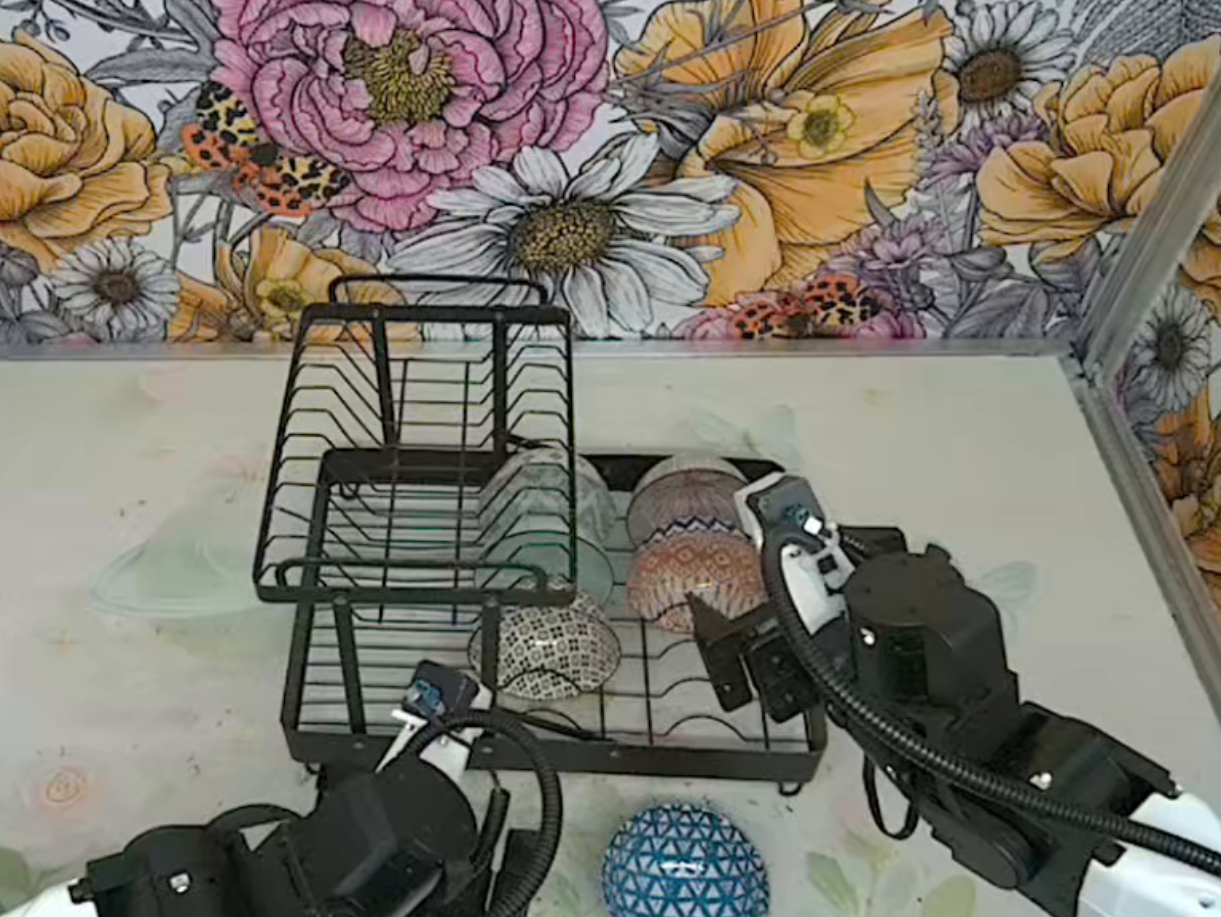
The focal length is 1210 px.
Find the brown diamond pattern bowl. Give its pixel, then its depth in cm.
(560, 648), 99.1 cm
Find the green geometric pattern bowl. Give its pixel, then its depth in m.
(557, 515), 0.791 m
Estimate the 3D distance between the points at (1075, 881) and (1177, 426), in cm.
77.7
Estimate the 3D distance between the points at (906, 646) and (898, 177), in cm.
68.4
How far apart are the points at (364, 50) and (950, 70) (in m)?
0.503
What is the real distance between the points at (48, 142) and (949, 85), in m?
0.796
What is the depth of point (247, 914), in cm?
54.0
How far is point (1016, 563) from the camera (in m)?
1.079
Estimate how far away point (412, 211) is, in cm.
114.8
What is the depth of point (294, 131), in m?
1.079
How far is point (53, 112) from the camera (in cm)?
106.5
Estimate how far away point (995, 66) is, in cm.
103.9
